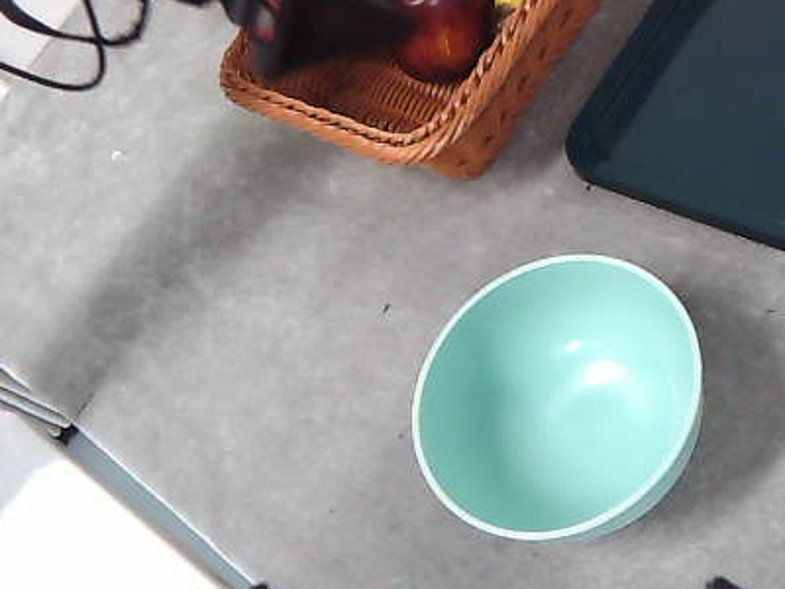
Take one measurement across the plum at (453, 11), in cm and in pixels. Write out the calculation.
Physical size ≈ 4.3 cm
Edges: (407, 11), (489, 11)
Size in pixels = 489 - 407 = 82 px
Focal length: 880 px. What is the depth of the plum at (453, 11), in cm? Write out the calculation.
Depth = focal length × physical size / size in pixels = 880 × 4.3 / 82 = 46.1 cm
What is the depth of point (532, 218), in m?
0.452
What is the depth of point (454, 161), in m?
0.454
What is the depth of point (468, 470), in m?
0.373
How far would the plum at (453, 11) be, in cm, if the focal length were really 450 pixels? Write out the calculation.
Depth = focal length × physical size / size in pixels = 450 × 4.3 / 82 = 23.6 cm
